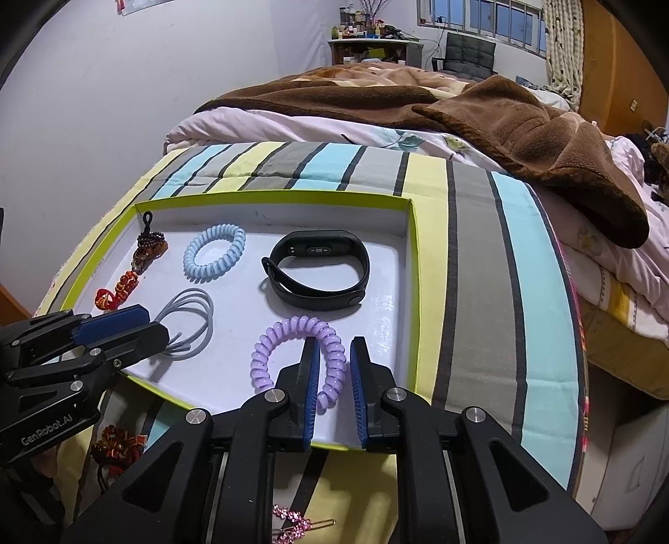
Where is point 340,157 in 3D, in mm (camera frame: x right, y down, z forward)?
(9, -137, 263)

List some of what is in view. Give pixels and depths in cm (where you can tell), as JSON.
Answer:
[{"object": "brown blanket", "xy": [522, 125], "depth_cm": 32.8}, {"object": "pink rhinestone hair clip", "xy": [297, 521]}, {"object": "purple coil tie", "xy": [334, 368]}, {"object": "striped blanket", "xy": [473, 251], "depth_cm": 17.4}]

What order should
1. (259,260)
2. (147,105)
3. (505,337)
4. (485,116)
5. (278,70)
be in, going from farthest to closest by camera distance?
(278,70), (147,105), (485,116), (259,260), (505,337)

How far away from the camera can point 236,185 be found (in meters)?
0.251

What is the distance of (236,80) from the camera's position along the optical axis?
44.81 inches

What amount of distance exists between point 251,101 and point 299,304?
2.056ft

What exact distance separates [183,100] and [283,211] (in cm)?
138.7

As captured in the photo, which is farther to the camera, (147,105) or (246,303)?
(147,105)

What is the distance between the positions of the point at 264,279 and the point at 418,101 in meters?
0.620

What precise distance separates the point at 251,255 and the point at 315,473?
14.9 cm

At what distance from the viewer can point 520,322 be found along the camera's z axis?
13.3 centimetres

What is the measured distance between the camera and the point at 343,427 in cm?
11.2

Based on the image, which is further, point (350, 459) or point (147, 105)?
point (147, 105)

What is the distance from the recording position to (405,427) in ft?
0.206

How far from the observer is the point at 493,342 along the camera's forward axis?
0.130 metres

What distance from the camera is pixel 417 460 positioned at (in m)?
0.050

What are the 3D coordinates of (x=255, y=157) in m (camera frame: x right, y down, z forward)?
(-0.094, -0.152, 0.280)

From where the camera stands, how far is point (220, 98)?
54.0 centimetres
